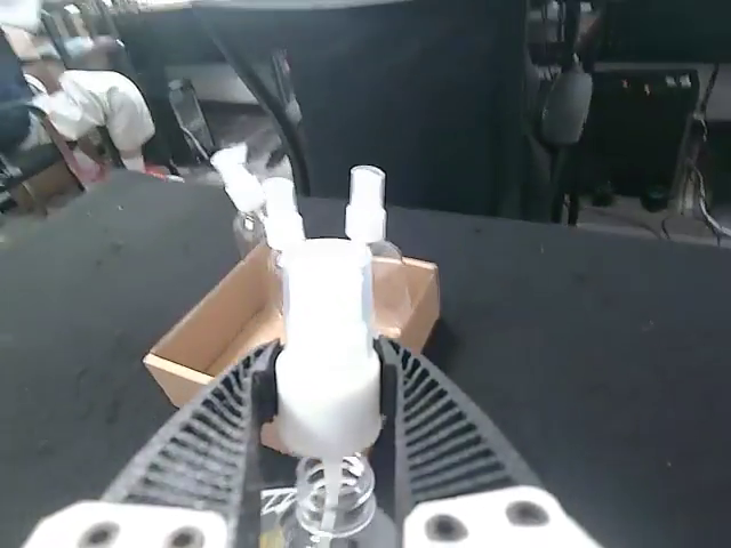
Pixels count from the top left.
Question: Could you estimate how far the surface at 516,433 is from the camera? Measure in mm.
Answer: Around 305 mm

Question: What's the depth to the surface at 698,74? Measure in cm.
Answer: Around 124.2 cm

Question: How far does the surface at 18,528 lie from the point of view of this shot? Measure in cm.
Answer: Around 31.2 cm

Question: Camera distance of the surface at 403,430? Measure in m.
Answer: Around 0.097 m

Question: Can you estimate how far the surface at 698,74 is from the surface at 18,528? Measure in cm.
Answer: Around 151.7 cm

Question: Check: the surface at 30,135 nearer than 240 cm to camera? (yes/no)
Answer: Yes

